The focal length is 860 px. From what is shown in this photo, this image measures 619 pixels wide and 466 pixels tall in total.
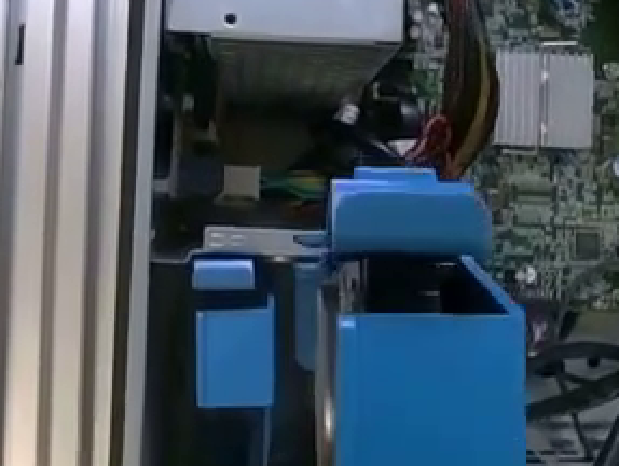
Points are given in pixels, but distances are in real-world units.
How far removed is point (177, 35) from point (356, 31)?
4.8cm

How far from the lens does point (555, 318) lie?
0.380 m

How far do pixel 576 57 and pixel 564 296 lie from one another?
10.5cm

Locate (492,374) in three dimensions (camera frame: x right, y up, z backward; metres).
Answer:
(0.022, -0.017, -0.102)

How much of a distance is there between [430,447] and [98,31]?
0.316 metres

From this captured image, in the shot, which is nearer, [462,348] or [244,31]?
[462,348]

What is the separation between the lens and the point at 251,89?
1.014 ft

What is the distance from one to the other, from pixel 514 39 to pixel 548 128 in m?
0.042

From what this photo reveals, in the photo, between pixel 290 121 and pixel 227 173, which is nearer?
pixel 227 173

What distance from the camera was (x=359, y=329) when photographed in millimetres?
103

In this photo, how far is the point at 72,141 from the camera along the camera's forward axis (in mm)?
375

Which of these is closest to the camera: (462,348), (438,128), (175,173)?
(462,348)

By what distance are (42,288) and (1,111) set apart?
80 millimetres

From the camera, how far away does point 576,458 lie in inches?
14.77

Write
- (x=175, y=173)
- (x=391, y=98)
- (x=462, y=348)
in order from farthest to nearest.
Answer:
(x=391, y=98)
(x=175, y=173)
(x=462, y=348)

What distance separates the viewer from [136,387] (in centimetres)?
22.1

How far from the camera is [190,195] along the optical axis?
0.251 metres

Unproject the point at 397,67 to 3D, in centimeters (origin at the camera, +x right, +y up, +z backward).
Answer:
(3.8, 7.1, -36.5)

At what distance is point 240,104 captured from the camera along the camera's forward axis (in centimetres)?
34.9

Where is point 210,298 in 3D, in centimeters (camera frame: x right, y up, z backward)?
(-2.7, -1.8, -23.2)

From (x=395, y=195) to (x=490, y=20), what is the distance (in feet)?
0.933

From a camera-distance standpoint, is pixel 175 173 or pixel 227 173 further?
pixel 227 173

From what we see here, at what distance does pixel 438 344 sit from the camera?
10.2 cm
